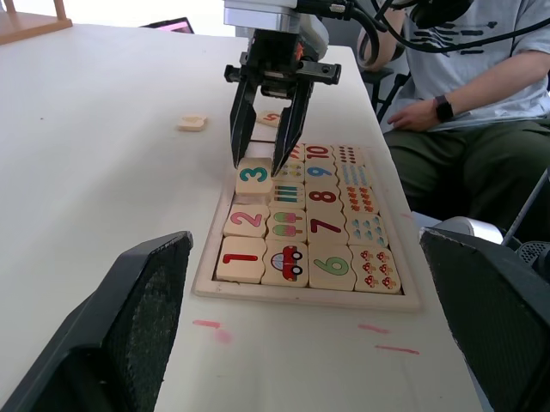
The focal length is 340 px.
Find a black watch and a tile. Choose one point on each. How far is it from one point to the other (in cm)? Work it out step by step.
Black watch: at (443, 109), depth ≈ 90.4 cm
Tile: at (285, 257), depth ≈ 21.6 cm
Offset across the image ≈ 53.3 cm
Depth offset = 90.4 - 21.6 = 68.8 cm
Distance = sqrt(offset across the image^2 + depth offset^2) = sqrt(53.3^2 + 68.8^2) = 87.0 cm
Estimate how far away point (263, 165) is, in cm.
27.6
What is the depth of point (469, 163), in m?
0.88
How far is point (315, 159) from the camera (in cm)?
31.5
